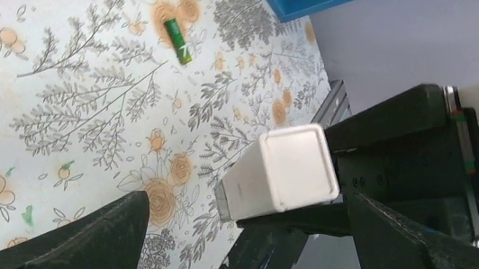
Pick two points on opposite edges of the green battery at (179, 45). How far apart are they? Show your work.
True span ≈ 4.4 cm
Endpoints: (169, 19), (187, 63)
Apparent span = √((187 - 169)² + (63 - 19)²) = 48 px
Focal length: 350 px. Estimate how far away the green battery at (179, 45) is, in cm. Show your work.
Depth = focal length × true span / apparent span = 350 × 4.4 / 48 = 32.1 cm
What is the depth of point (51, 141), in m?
0.239
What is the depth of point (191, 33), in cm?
37.0
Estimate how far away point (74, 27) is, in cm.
26.0
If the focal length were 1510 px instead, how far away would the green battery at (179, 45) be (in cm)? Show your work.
Depth = focal length × true span / apparent span = 1510 × 4.4 / 48 = 138.4 cm
